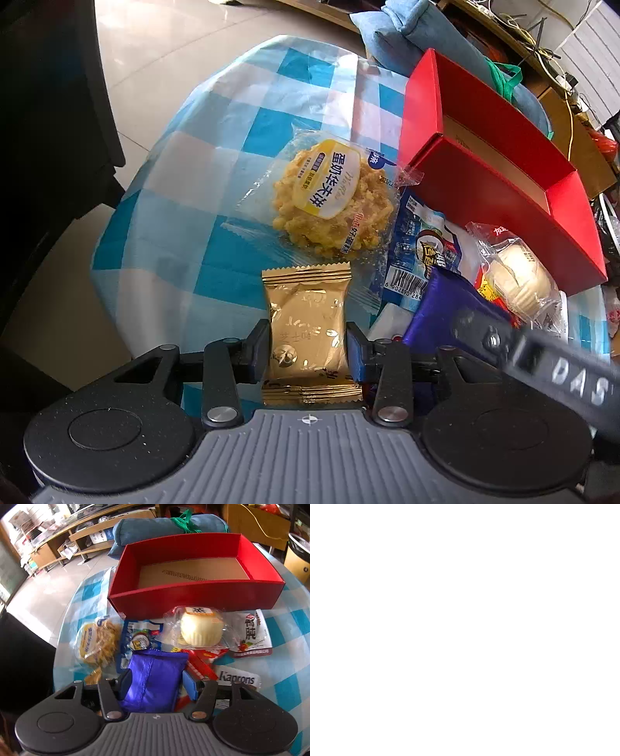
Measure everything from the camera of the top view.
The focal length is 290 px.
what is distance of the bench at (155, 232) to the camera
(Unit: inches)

6.2

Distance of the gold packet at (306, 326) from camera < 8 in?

Yes.

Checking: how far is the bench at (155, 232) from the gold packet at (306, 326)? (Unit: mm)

106

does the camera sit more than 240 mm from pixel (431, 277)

No.

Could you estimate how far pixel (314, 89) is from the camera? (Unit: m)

0.245

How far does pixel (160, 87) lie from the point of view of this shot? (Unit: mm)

523

